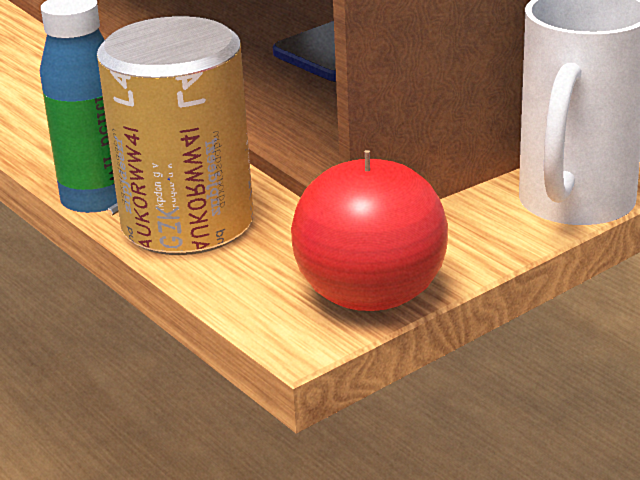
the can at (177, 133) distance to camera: 26.9 inches
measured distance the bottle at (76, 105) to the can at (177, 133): 3.2 inches
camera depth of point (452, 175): 30.0 inches
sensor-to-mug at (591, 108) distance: 27.5 inches
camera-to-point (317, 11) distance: 39.2 inches
